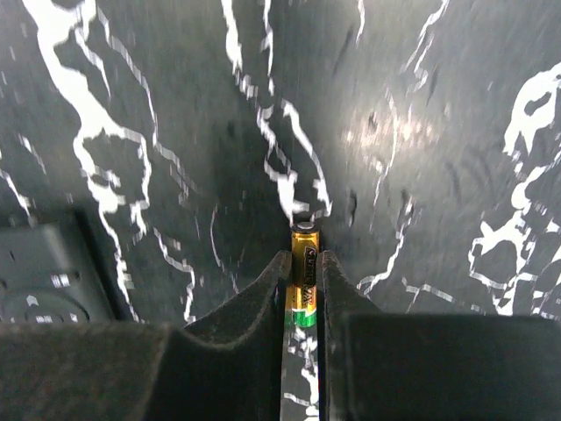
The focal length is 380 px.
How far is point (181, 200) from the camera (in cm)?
13.9
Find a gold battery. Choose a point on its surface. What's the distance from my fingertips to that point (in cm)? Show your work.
Where the fingertips would meet: pixel (303, 259), depth: about 14.9 cm
Gold battery: pixel (306, 245), depth: about 14.6 cm
Forward = object depth - fingertip depth = 14.6 - 14.9 = -0.3 cm
Right of the fingertips: about 0.1 cm
Down from the fingertips: about -0.6 cm
Straight-line distance = sqrt(forward^2 + right^2 + down^2) = sqrt((-0.3)^2 + 0.1^2 + (-0.6)^2) = 0.7 cm
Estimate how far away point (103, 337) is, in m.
0.03
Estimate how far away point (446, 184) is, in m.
0.14
